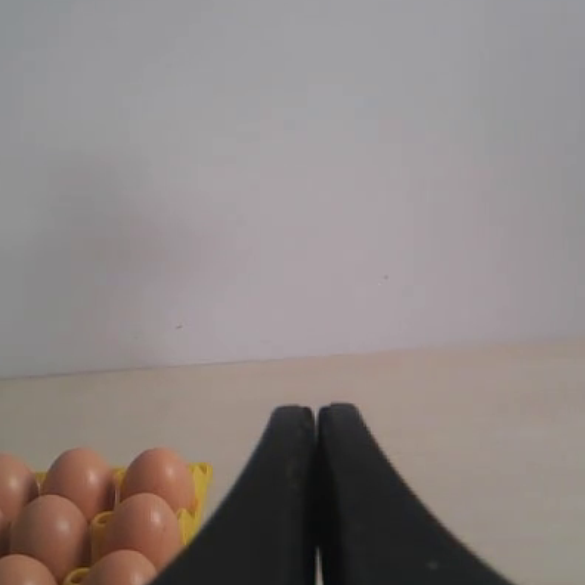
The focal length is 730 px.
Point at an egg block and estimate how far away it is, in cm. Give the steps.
Pixel: (49, 529)
Edge pixels: (20, 514), (86, 555)
Size in the image = sqrt((86 - 20)^2 + (555 - 514)^2) = 78 px
Real size ≈ 4.2 cm
Distance = focal length * real size / size in the image = 730 * 4.2 / 78 = 39.3 cm
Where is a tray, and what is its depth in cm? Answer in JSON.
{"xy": [197, 482], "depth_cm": 46.2}
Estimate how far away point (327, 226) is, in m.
0.688
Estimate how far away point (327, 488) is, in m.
0.094
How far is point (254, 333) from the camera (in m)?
0.727
